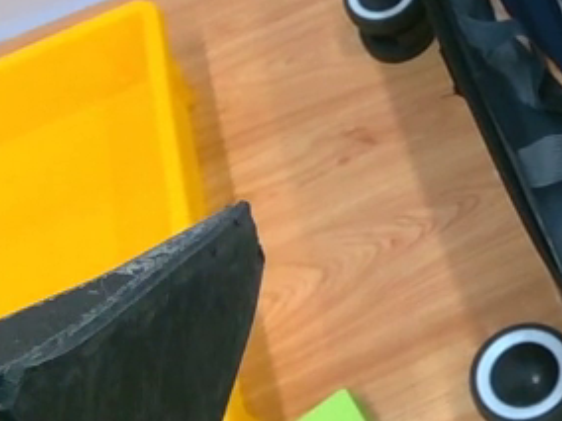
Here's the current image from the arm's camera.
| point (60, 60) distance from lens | 65 centimetres. |
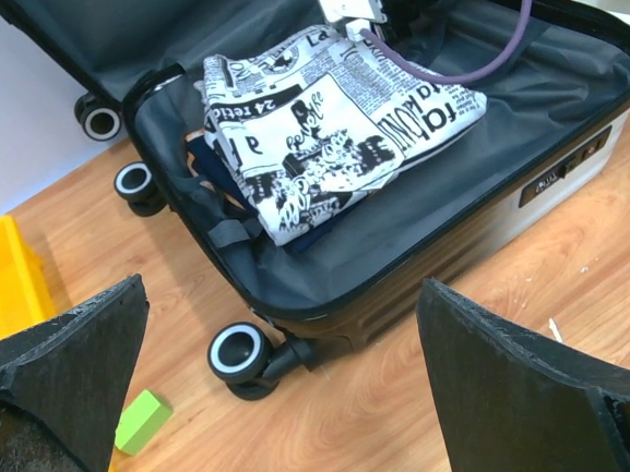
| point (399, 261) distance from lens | 33 centimetres. |
